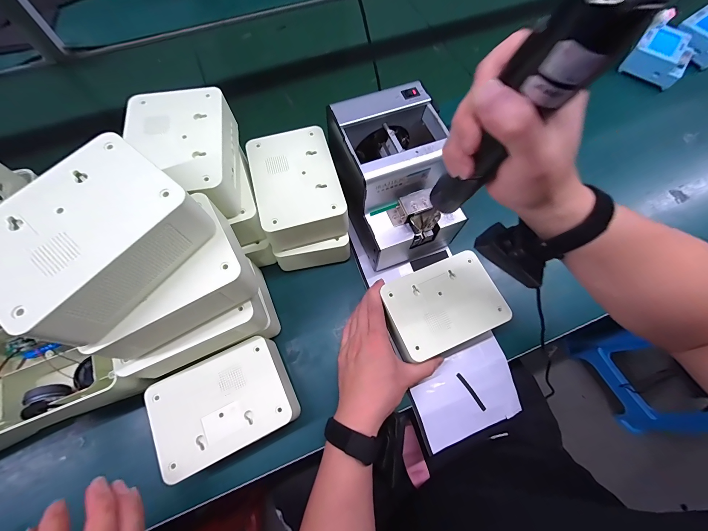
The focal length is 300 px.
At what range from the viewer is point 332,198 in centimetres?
35.5

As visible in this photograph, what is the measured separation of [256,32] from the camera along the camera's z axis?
0.647m

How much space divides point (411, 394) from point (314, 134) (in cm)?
35.7

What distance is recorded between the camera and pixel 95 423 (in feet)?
1.221

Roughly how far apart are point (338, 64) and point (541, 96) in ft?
1.845

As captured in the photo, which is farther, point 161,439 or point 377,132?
point 377,132

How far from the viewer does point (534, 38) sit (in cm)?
15.5

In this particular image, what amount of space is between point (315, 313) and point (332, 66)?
1.673ft

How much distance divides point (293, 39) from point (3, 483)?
33.16 inches

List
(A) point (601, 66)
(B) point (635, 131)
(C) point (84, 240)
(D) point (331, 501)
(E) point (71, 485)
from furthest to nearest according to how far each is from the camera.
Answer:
(B) point (635, 131), (E) point (71, 485), (D) point (331, 501), (C) point (84, 240), (A) point (601, 66)

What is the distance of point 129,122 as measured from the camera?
0.317 metres

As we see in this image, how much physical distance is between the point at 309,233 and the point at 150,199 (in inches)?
6.79

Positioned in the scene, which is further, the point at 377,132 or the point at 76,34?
the point at 76,34

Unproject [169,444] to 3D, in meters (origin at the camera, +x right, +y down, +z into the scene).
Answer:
(-0.192, 0.185, 0.309)

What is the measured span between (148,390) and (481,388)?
15.62 inches

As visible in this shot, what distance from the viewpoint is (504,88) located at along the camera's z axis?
0.552ft

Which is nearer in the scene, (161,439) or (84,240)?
(84,240)

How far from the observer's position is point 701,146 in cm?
52.5

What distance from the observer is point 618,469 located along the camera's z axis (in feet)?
3.168

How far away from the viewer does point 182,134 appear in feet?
1.031

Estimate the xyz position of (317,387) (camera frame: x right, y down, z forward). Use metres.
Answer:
(-0.047, 0.158, 0.388)

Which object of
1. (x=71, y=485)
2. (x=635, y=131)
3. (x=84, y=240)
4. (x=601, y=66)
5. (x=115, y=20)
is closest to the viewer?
(x=601, y=66)

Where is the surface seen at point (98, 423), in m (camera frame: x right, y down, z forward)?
(-0.319, 0.197, 0.372)
